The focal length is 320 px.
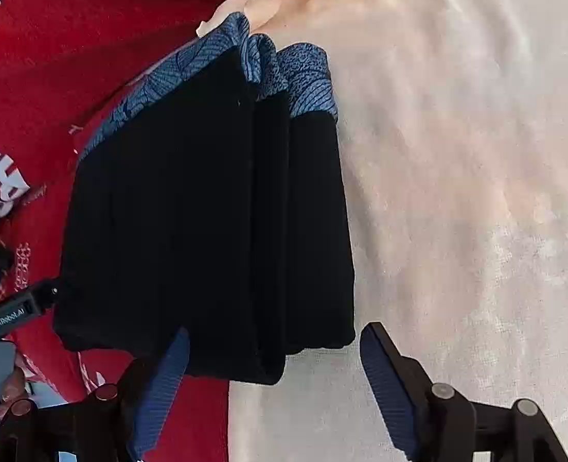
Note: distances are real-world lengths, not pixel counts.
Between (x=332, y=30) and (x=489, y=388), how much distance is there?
237 millimetres

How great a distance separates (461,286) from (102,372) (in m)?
0.371

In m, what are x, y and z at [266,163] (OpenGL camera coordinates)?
(-0.008, 0.030, -0.138)

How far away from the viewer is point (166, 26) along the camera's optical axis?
23.4 cm

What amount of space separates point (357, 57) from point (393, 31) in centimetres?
3.2

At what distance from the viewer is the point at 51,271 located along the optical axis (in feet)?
1.480

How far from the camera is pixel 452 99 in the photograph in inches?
5.65

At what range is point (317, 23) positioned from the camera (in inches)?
7.78

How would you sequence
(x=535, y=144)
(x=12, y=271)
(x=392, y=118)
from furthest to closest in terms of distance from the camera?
(x=12, y=271) → (x=392, y=118) → (x=535, y=144)

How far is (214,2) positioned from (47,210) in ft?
1.683

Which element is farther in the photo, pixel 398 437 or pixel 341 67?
pixel 341 67

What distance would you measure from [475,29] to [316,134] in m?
0.128

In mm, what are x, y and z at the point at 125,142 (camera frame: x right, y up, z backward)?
(-113, 65, -201)

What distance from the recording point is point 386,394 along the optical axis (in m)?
0.084

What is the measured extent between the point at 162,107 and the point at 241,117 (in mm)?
71

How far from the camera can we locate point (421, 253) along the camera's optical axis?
14.3 centimetres

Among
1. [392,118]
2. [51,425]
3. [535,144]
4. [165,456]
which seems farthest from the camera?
[165,456]

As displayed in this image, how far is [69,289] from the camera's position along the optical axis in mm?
212

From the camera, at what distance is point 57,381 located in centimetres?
45.4

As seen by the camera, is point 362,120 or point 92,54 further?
point 92,54

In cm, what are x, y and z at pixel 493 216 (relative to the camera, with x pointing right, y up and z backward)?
(10.0, 0.8, -12.6)

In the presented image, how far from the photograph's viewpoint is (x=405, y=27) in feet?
0.532

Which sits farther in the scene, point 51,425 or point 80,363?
point 80,363
